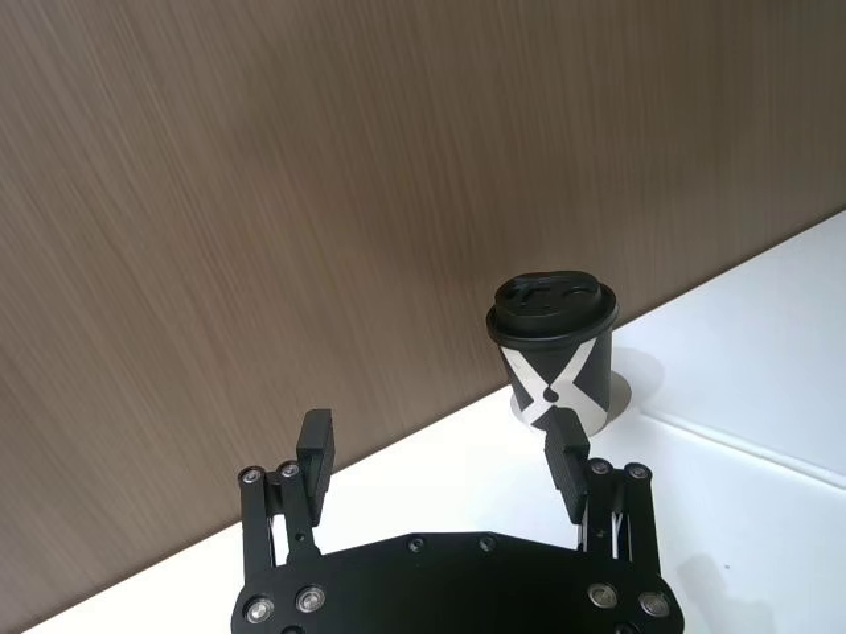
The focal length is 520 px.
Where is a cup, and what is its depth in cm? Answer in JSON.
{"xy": [550, 320], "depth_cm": 33.1}
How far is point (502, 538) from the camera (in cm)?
12.5
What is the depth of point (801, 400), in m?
0.363
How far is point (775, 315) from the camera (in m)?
0.461
